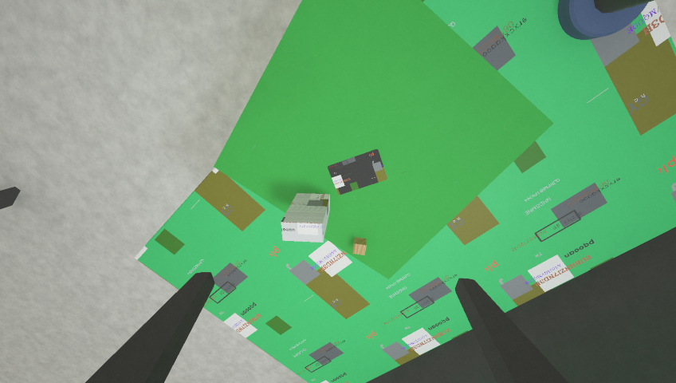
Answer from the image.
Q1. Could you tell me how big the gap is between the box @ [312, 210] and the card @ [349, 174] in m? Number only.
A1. 0.013

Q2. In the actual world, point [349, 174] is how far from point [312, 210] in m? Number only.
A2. 0.090

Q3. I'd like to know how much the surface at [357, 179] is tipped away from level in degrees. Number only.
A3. 0

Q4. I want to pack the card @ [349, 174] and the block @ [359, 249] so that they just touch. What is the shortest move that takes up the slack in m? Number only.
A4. 0.087

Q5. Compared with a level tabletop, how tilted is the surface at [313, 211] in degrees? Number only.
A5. 90

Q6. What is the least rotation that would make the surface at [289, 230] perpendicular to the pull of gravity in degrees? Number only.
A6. 0

